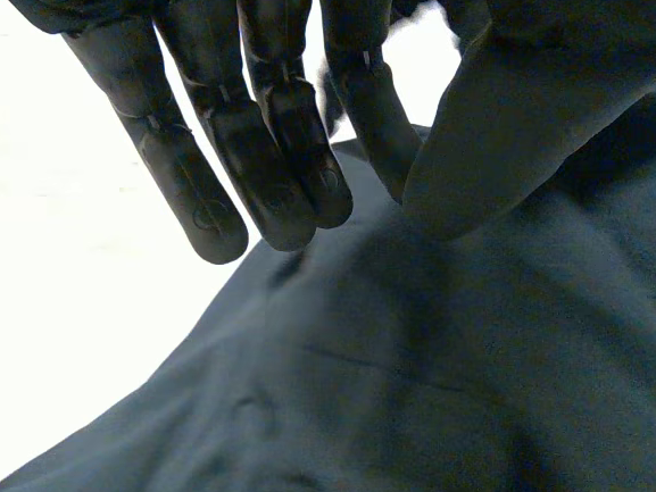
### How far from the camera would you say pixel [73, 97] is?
59.7 cm

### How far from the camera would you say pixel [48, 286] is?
57.7 cm

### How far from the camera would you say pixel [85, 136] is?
60.4 cm

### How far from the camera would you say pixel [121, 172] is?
62.7 cm

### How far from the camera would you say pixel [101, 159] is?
61.4 cm

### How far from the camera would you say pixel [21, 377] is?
55.9 cm

